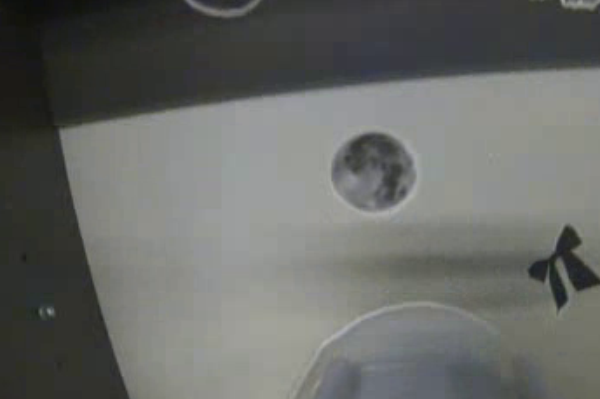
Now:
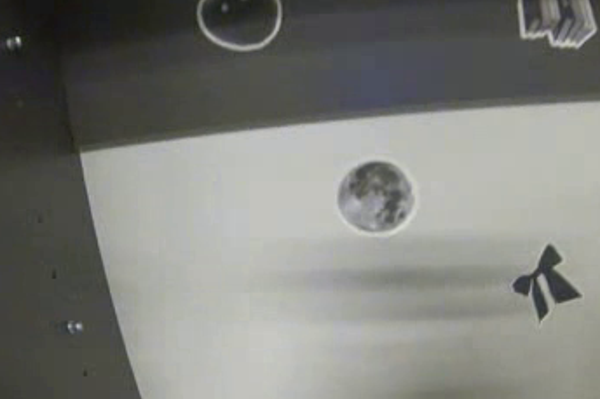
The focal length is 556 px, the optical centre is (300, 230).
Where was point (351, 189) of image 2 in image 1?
[346, 163]
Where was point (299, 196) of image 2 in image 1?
[290, 171]
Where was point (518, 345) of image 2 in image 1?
[537, 338]
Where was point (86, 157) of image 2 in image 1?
[65, 134]
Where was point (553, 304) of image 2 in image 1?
[573, 291]
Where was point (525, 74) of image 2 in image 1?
[535, 38]
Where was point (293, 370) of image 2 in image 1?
[289, 364]
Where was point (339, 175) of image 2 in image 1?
[333, 148]
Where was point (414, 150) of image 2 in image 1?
[414, 121]
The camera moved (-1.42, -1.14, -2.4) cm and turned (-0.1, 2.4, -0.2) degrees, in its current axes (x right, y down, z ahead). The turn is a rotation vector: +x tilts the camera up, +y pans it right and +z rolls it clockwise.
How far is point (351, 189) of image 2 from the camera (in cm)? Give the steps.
Same point in image 1: (346, 163)
Lens distortion: too large to triangulate
Depth by eye ≈ 27.8 cm
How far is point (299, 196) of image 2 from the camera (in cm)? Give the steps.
Same point in image 1: (290, 171)
Lens distortion: too large to triangulate
Depth by eye ≈ 28.1 cm
